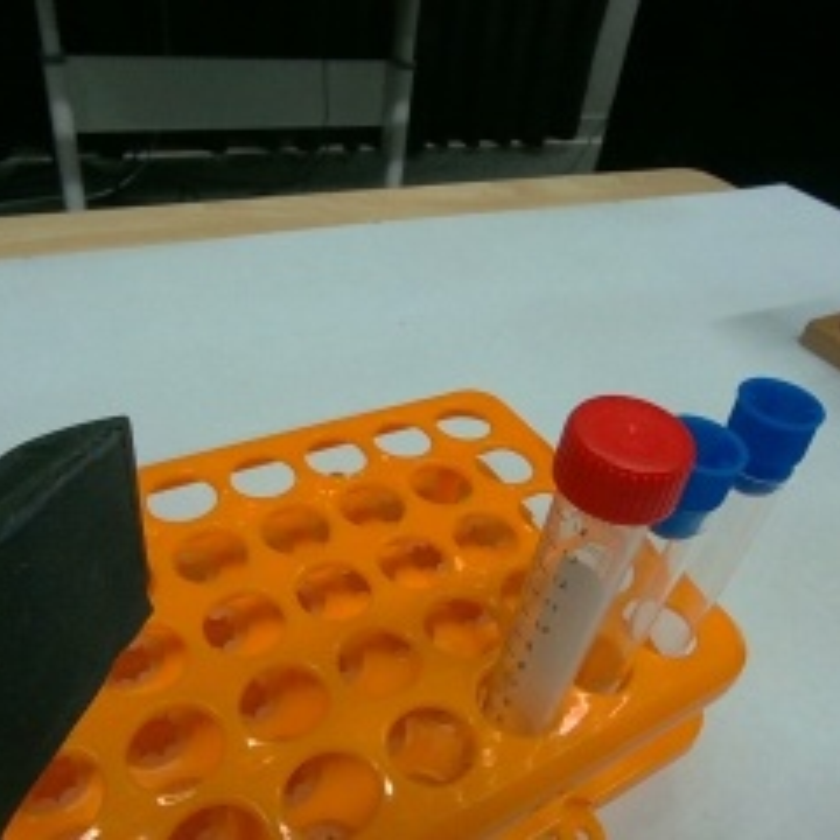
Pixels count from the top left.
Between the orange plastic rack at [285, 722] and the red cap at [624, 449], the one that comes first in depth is the red cap.
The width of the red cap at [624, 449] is 0.020 metres.
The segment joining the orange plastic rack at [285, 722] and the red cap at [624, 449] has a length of 0.097 metres.
